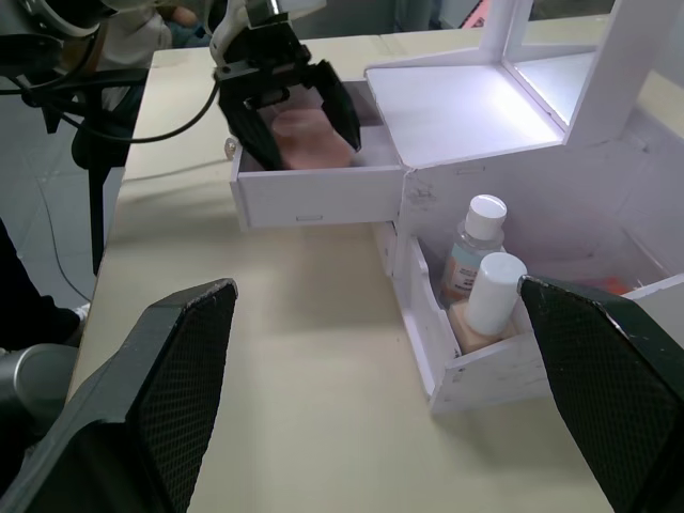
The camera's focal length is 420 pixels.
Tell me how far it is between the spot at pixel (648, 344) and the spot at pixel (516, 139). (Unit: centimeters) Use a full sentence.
The direct distance between the spot at pixel (648, 344) and the spot at pixel (516, 139) works out to 25.8 cm.

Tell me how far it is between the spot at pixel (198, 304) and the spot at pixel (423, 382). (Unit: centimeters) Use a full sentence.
The direct distance between the spot at pixel (198, 304) and the spot at pixel (423, 382) works out to 24.1 cm.

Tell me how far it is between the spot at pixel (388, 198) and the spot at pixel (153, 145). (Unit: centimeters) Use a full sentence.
The direct distance between the spot at pixel (388, 198) and the spot at pixel (153, 145) works out to 34.6 cm.

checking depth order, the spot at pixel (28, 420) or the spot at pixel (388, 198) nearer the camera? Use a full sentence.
Of the two, the spot at pixel (28, 420) and the spot at pixel (388, 198), the one nearest the camera is the spot at pixel (388, 198).

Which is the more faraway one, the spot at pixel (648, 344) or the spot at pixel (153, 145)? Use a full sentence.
Of the spot at pixel (648, 344) and the spot at pixel (153, 145), the more distant from the viewpoint is the spot at pixel (153, 145).

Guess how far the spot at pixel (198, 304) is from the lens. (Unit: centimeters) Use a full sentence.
The estimated depth of the spot at pixel (198, 304) from the camera is 7.7 cm.

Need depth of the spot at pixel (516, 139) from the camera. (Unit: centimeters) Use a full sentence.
From the viewpoint of this photo, the spot at pixel (516, 139) is 29.4 cm away.

